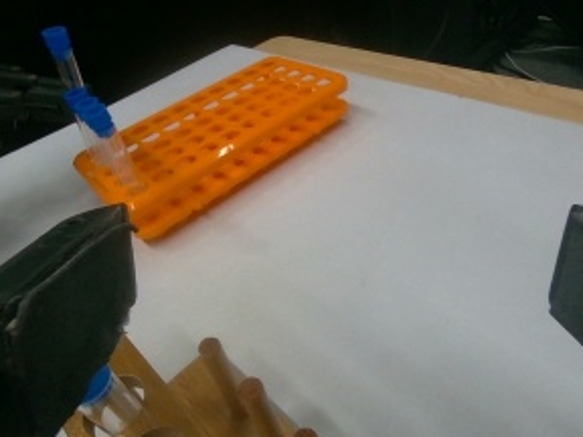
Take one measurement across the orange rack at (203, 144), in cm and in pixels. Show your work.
True span ≈ 24.0 cm
Opposite edges: (106, 202), (339, 75)
Span in the image = √((339 − 106)² + (202 − 75)²) = 265 px
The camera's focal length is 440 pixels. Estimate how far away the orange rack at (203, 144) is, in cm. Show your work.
Distance = focal length × true span ÷ span in the image = 440 × 24.0 ÷ 265 = 39.8 cm
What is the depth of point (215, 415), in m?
0.222
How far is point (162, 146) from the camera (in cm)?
39.3
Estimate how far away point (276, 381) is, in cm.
24.7
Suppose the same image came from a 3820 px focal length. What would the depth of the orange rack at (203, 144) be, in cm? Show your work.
Distance = focal length × true span ÷ span in the image = 3820 × 24.0 ÷ 265 = 346.0 cm
